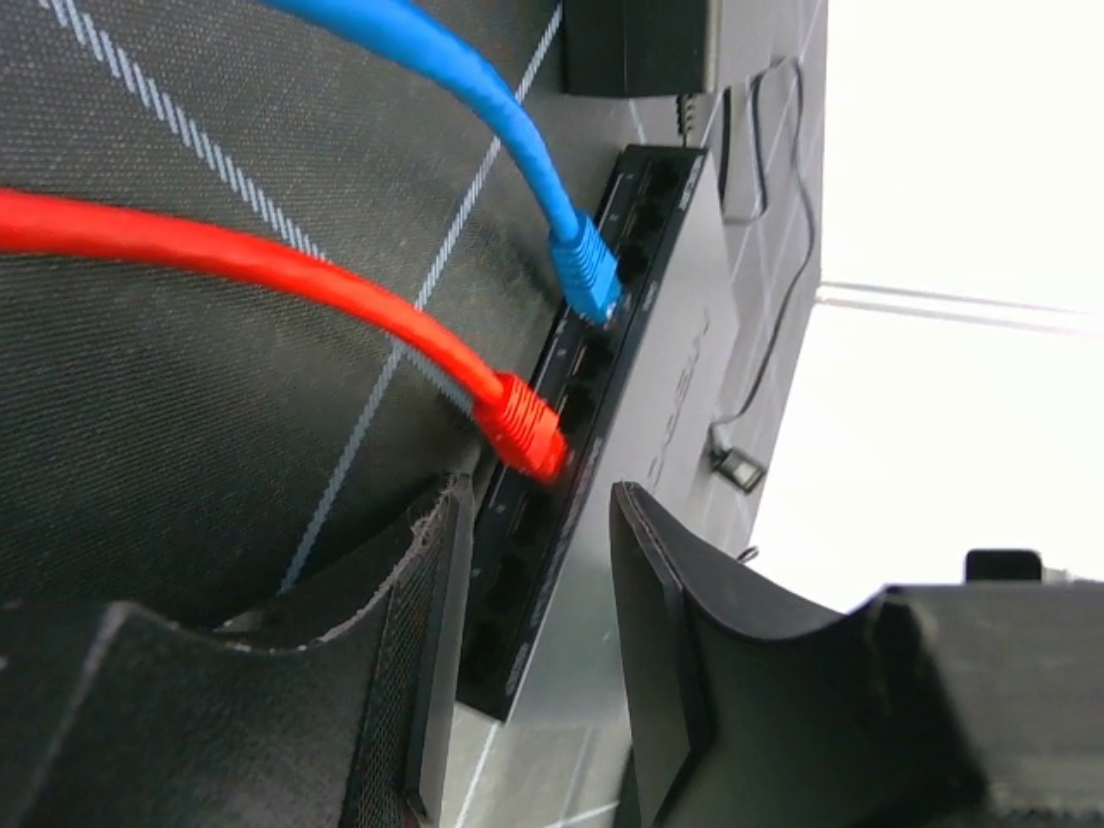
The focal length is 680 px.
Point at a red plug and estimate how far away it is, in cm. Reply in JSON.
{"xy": [523, 426], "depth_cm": 14.4}
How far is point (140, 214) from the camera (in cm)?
7.7
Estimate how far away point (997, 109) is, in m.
0.49
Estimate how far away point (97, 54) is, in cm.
7.2
